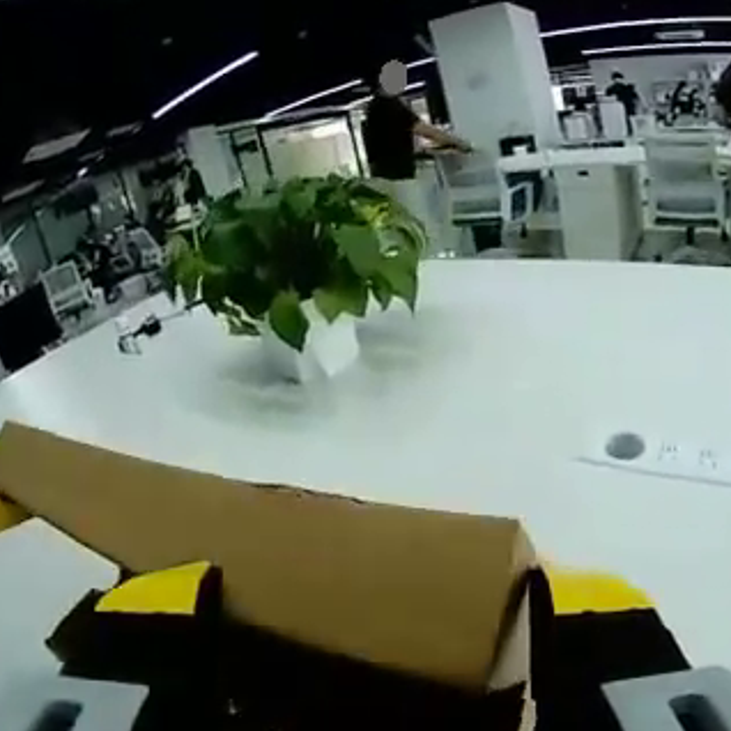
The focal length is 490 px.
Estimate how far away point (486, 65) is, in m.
4.435
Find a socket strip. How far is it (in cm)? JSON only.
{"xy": [628, 449], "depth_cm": 41.1}
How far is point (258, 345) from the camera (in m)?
0.897
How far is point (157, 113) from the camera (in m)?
5.232
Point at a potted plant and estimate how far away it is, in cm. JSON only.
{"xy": [290, 263], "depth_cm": 58.7}
